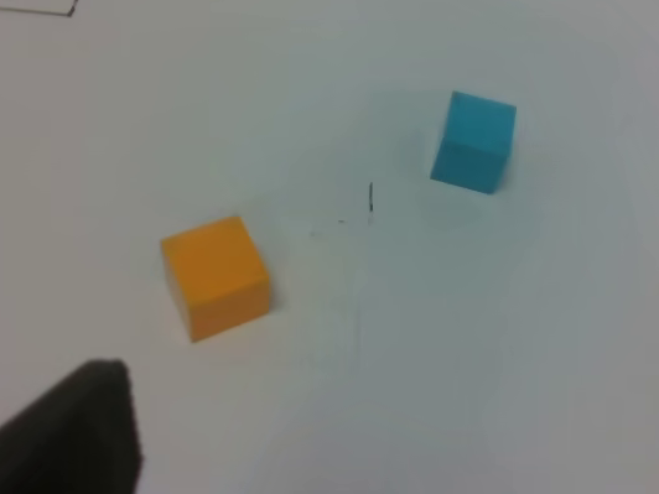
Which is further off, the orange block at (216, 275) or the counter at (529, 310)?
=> the counter
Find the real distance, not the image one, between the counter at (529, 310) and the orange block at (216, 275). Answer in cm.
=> 17.3 centimetres
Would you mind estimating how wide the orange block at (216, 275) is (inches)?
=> 1.7 inches
